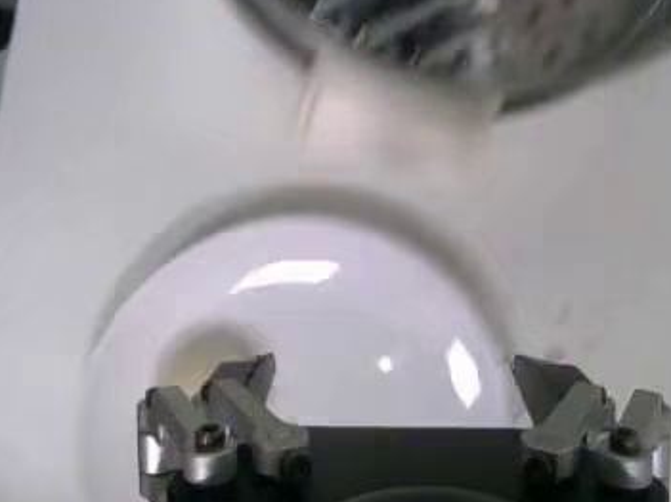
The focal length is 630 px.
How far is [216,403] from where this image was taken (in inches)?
7.06

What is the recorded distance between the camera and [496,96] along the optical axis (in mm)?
311

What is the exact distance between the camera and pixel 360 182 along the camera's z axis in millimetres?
471

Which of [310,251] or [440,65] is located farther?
[310,251]

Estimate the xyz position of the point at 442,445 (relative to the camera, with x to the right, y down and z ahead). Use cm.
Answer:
(2.7, 4.9, 15.8)

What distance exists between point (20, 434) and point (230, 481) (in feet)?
1.30

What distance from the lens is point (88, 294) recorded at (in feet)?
1.54

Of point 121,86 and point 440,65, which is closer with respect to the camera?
point 440,65

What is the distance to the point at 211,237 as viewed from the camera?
44.8cm

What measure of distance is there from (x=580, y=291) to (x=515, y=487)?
1.238 feet

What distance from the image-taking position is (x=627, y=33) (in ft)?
0.99

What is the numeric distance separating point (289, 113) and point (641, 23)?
0.818ft

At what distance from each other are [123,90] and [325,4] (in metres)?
0.20

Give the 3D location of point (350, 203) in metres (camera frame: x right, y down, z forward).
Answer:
(0.012, -0.036, 0.472)

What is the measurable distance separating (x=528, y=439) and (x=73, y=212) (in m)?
0.40

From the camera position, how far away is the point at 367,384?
0.48 metres

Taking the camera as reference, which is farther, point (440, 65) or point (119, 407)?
point (119, 407)

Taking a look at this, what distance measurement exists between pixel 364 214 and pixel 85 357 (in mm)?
232

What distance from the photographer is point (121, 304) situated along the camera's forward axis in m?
0.47

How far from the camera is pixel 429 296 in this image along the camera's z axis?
0.47m

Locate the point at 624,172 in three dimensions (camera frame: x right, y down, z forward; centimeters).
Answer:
(22.9, -6.2, 48.2)
